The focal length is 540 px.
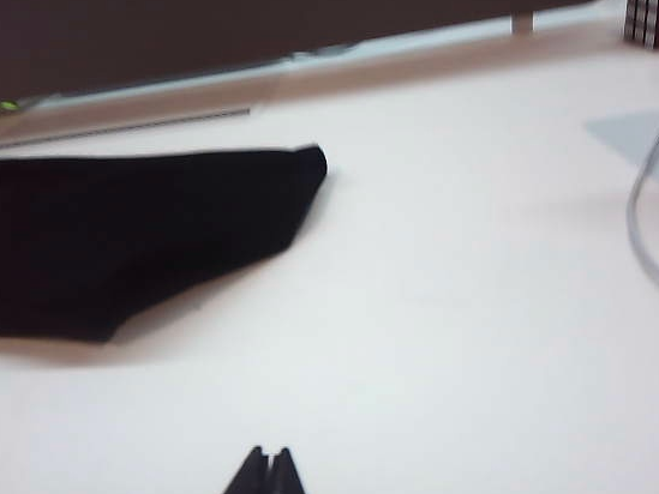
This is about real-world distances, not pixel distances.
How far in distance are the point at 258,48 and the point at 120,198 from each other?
0.331m

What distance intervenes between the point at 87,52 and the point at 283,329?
0.593 metres

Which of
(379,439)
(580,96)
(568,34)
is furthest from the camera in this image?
(568,34)

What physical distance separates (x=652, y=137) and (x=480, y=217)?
0.161 meters

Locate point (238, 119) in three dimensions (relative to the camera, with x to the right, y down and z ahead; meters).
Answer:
(-0.105, -0.147, 0.633)

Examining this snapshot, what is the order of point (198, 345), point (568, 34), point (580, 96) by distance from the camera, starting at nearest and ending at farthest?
point (198, 345)
point (580, 96)
point (568, 34)

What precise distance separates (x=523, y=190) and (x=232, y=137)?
1.055 ft

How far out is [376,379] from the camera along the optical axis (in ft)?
0.924

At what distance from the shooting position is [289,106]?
0.633 m

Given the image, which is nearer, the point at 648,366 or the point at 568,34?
the point at 648,366

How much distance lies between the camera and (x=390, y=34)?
26.70 inches

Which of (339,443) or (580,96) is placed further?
(580,96)

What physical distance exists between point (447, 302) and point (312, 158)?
20.2 cm

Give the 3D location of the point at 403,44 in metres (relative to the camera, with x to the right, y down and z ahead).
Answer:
(0.099, -0.268, 0.733)

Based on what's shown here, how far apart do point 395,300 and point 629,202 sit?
173 millimetres

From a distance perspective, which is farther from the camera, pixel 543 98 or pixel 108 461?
pixel 543 98

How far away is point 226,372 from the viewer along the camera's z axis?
307 mm

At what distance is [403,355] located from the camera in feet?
0.958

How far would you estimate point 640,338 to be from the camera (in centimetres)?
27.1

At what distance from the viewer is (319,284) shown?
35.5 centimetres

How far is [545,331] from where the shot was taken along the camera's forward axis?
287 millimetres

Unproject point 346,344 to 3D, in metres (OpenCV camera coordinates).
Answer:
(0.009, 0.055, 0.306)

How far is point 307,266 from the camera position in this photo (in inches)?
14.72
